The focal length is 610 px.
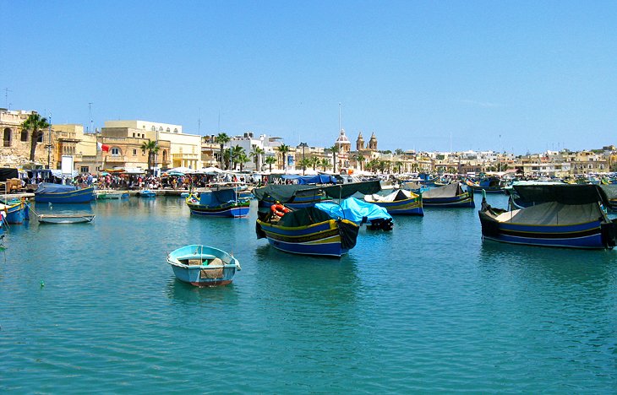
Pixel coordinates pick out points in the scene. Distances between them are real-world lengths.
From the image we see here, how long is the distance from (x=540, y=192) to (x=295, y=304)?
19599 millimetres

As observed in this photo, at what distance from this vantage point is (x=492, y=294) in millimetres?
23500

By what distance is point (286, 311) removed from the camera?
67.6ft

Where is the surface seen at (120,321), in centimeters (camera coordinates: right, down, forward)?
(-588, 390, 1909)

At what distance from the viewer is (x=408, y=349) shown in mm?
16656

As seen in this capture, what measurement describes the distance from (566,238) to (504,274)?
324 inches

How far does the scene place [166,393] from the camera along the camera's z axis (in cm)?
1366

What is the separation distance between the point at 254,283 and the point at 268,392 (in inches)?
451

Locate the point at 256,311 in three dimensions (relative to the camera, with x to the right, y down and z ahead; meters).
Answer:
(-1.75, 3.86, 20.56)

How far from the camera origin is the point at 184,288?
23781mm

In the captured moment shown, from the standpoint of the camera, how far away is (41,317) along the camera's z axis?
19.5 metres

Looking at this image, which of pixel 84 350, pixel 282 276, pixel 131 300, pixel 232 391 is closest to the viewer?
pixel 232 391

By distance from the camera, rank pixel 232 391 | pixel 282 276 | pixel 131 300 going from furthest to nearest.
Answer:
1. pixel 282 276
2. pixel 131 300
3. pixel 232 391

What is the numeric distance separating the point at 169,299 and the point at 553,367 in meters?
13.1

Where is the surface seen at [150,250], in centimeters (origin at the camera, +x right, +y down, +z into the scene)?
(-898, 301, 3478)

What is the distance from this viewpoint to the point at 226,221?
53.9 meters

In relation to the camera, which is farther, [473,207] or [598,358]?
[473,207]

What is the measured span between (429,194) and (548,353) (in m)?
56.7

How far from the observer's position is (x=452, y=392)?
1384 centimetres

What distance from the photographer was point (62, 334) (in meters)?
17.8

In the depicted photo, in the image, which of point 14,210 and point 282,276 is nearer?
point 282,276

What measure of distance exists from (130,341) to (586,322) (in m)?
14.0

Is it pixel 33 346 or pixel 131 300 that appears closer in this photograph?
pixel 33 346
